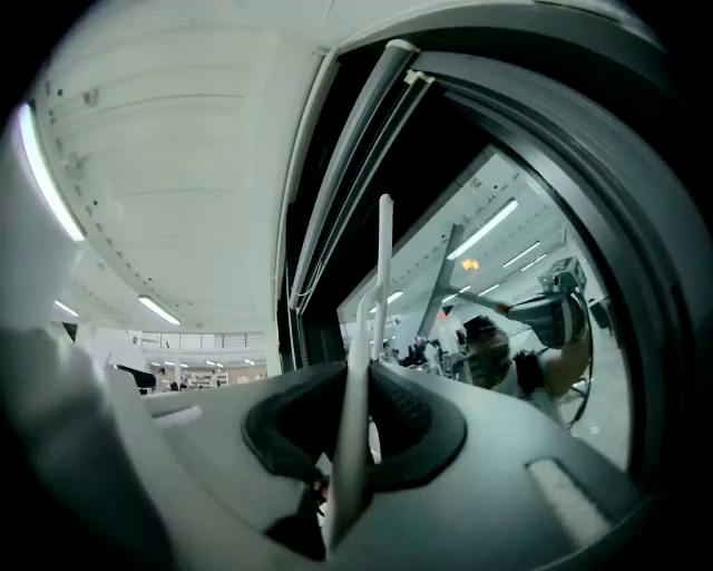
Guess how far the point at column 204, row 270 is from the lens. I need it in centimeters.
roughly 171.0 cm

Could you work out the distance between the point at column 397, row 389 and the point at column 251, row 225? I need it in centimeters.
roughly 173.4 cm

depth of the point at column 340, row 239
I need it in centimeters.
roughly 32.2 cm

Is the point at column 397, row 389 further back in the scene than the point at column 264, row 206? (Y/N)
N

